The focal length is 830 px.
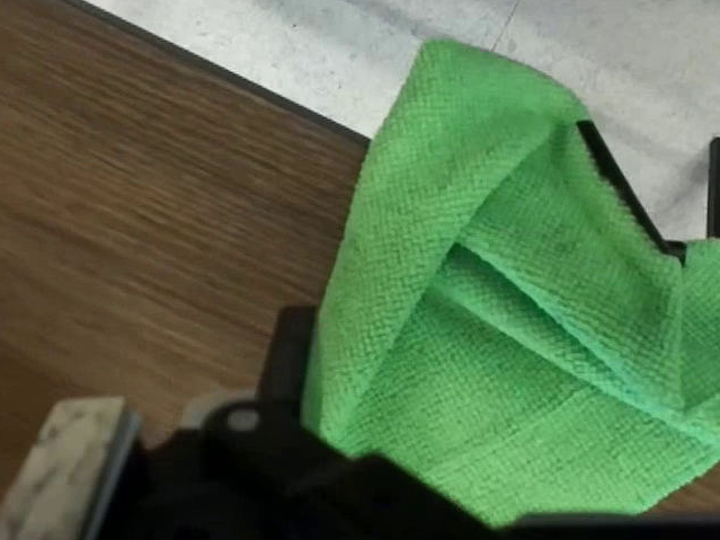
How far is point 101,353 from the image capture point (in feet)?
0.86

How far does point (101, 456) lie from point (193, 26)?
94.8 centimetres

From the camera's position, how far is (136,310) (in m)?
0.26

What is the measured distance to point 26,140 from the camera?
0.25m

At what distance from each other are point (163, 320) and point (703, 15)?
0.86m

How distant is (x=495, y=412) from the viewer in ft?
0.82

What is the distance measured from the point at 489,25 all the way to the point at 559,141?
75.3 cm

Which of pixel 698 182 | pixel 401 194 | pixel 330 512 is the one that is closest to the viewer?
pixel 330 512

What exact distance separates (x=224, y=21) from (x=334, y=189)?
798 millimetres

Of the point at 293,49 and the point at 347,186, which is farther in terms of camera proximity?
the point at 293,49

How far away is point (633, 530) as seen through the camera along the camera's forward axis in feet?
0.31

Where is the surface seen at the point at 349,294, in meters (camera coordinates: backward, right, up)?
(-0.233, -0.003, -0.007)

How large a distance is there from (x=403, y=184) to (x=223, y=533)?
0.453ft

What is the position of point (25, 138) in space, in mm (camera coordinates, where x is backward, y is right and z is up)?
(-248, -98, 39)

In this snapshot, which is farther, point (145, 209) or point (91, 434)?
point (145, 209)

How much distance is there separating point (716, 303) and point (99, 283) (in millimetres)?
182

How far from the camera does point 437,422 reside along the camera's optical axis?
0.25 metres

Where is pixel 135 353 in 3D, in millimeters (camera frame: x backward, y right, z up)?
(-262, -69, -26)

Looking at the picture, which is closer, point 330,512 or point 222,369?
point 330,512

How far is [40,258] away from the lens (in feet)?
0.84

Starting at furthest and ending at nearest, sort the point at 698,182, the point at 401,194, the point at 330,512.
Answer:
1. the point at 698,182
2. the point at 401,194
3. the point at 330,512

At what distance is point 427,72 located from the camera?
0.24 m

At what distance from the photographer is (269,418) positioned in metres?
0.11
